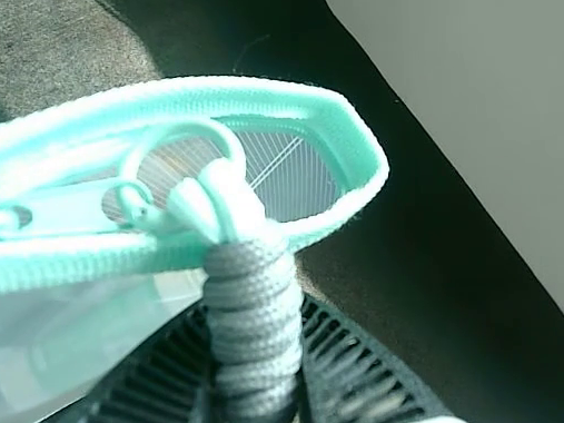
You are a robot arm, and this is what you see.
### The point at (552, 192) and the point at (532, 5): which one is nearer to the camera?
point at (532, 5)

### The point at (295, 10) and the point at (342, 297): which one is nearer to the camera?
point at (342, 297)

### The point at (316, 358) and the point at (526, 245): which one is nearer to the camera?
point at (316, 358)

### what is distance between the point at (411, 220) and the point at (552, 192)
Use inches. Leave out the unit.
4.2

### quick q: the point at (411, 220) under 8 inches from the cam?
No.

